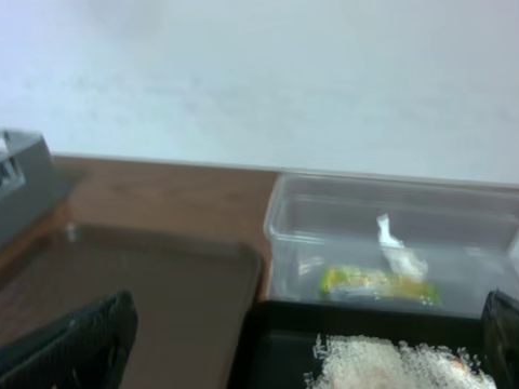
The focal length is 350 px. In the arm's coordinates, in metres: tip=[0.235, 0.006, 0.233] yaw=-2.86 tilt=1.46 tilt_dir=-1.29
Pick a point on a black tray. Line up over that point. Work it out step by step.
Black tray: at (283, 325)
Going straight down, the gripper lands: below the image
Gap right in the image ≈ -0.021 m
Gap up in the image ≈ 0.177 m
Image right, in the arm's axes = (cos(yaw), sin(yaw)) = (cos(-2.86), sin(-2.86)) = (-0.961, -0.278)
Image up, in the arm's axes = (-sin(yaw), cos(yaw)) = (0.278, -0.961)
Move = gap right × image right + gap up × image up = -0.021 × (-0.961, -0.278) + 0.177 × (0.278, -0.961) = (0.069, -0.164) m
Goal = tip + move = (0.235, 0.006) + (0.069, -0.164) = (0.304, -0.158) m
Distance to move = √(0.069² + (-0.164)²) = 0.178 m
Lined up before the move (within 0.02 m)? 0.178 ≥ 0.02, so no
